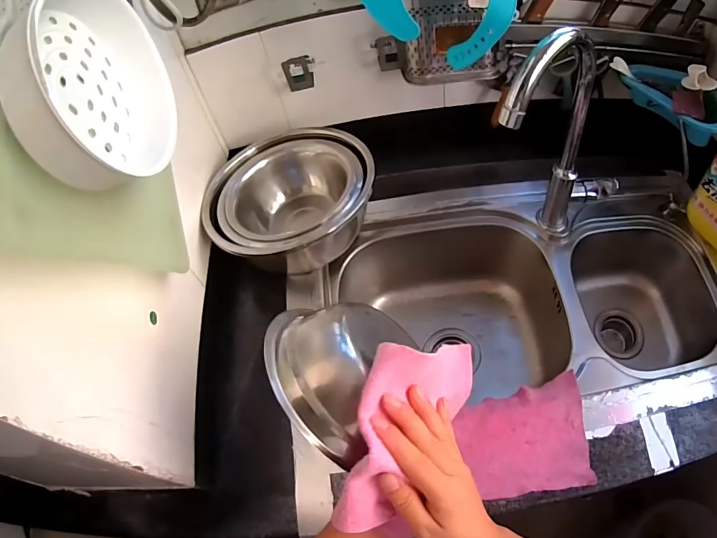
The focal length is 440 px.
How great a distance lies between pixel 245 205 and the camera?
0.703 meters

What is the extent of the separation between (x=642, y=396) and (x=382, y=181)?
22.34 inches

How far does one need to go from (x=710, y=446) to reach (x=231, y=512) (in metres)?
0.685

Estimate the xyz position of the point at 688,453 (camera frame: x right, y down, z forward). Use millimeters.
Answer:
(456, 239, 445)

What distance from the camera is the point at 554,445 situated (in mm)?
491

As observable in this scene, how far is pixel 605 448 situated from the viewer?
47.9cm

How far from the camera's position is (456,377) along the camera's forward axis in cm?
36.7

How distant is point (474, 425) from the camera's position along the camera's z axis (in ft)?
1.721

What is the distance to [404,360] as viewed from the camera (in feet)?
1.023

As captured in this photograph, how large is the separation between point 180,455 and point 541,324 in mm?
607

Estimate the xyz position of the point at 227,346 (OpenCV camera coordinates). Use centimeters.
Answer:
(-20.2, 11.3, 64.9)

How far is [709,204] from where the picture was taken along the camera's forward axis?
22.55 inches

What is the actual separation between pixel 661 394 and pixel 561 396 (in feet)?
0.527

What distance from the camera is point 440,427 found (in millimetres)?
324

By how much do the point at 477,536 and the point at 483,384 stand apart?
1.529ft

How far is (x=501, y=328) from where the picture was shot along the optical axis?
812 millimetres

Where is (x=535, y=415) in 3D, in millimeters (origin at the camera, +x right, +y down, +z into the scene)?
(231, 187, 519)
